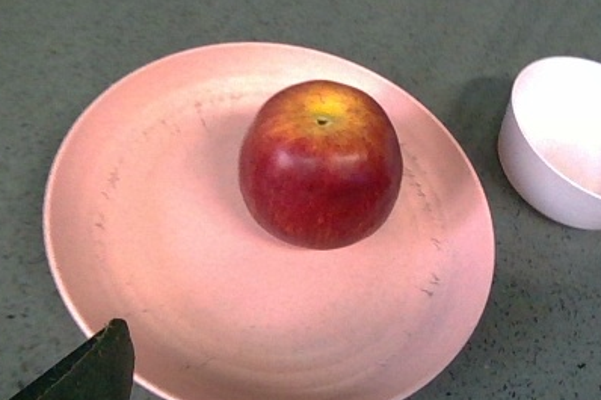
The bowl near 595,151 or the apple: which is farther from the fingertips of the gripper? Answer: The bowl
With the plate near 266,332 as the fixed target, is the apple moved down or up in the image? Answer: Down
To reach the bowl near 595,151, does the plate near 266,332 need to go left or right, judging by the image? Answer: Right
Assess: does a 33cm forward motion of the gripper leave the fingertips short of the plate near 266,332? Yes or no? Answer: No
